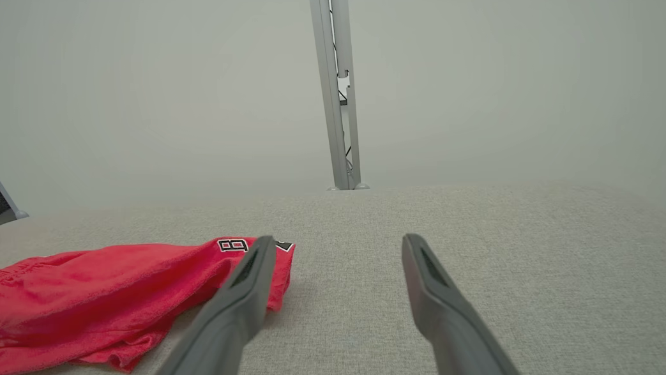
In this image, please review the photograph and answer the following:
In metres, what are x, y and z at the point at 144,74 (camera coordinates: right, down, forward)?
(-0.420, -0.251, 0.722)

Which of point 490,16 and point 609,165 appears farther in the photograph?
point 609,165

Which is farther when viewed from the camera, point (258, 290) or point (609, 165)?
point (609, 165)

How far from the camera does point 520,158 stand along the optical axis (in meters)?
0.712

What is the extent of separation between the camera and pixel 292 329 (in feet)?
0.768

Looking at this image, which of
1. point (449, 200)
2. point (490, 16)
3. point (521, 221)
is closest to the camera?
point (521, 221)

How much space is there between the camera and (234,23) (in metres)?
0.661

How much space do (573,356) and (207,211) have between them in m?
0.434

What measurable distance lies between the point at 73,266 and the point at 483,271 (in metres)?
0.357

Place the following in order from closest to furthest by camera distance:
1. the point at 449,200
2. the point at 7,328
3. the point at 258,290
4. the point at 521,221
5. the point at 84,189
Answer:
1. the point at 258,290
2. the point at 7,328
3. the point at 521,221
4. the point at 449,200
5. the point at 84,189

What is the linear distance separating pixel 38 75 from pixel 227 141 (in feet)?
1.525

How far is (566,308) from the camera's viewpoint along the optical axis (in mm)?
227

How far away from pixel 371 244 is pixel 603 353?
198mm

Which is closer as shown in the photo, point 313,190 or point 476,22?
point 476,22

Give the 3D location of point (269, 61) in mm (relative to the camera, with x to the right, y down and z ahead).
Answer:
(-132, -262, 684)

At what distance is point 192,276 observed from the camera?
238 millimetres

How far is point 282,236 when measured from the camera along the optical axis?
0.358 meters

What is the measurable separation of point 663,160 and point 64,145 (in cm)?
143.0

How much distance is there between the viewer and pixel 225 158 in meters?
0.787

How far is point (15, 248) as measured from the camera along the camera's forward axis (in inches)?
16.78

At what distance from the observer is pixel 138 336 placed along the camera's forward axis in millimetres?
228

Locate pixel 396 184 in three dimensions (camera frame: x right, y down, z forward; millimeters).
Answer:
(156, -6, 779)

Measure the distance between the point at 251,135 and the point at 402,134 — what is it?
0.351 m
